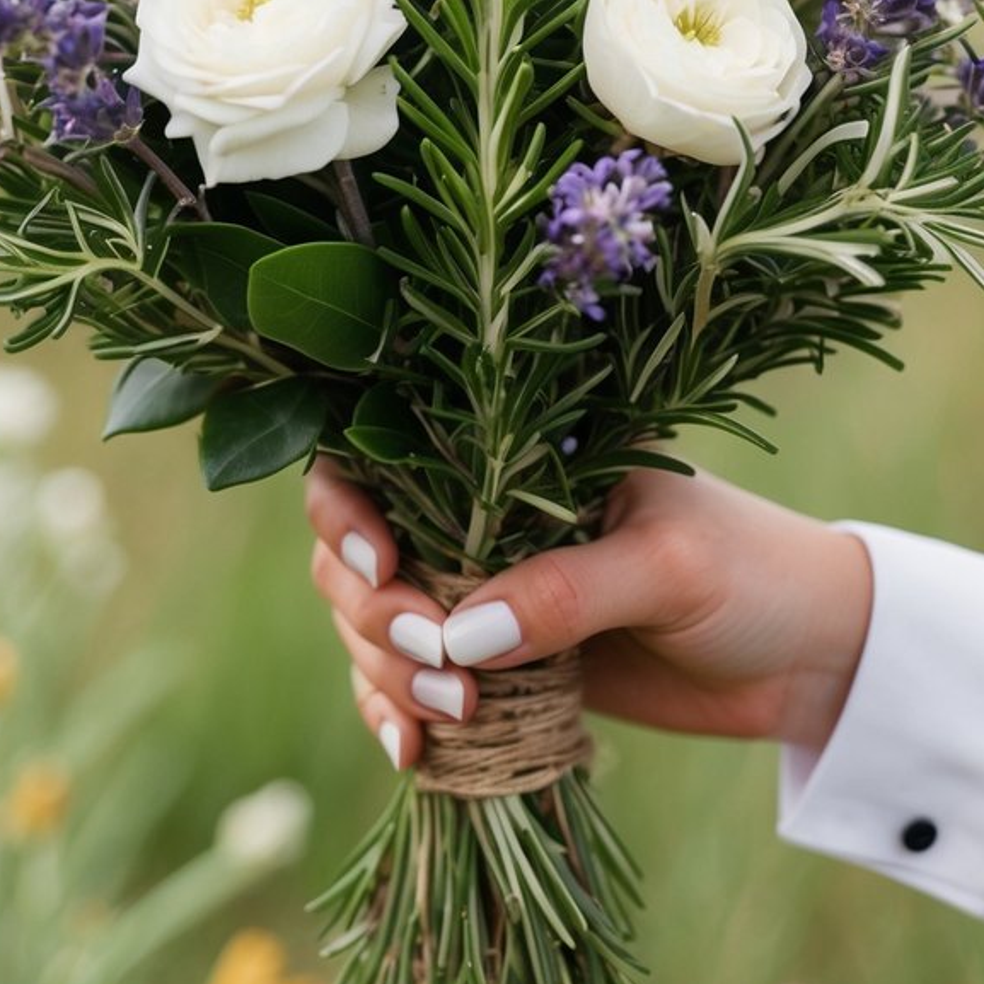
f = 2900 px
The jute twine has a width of 4.1 centimetres.
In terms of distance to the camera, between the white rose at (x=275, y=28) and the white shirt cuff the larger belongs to the white shirt cuff.
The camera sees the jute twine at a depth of 73.0 centimetres.
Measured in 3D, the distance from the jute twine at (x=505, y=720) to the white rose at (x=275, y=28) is 21.2 centimetres.
